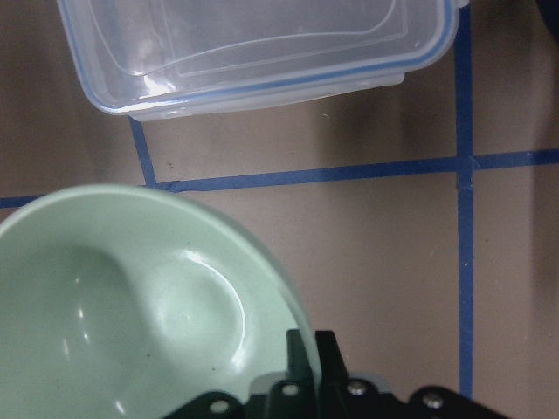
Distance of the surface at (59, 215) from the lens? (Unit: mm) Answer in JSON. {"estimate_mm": 155}
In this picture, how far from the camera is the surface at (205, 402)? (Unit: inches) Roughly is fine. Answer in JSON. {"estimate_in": 4}
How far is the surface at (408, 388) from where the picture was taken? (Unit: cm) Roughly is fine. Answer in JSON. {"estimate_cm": 34}
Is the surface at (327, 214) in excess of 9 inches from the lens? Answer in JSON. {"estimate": true}
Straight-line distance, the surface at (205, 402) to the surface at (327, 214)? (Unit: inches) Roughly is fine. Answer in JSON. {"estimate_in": 8}
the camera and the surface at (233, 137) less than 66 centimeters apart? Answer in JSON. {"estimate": true}
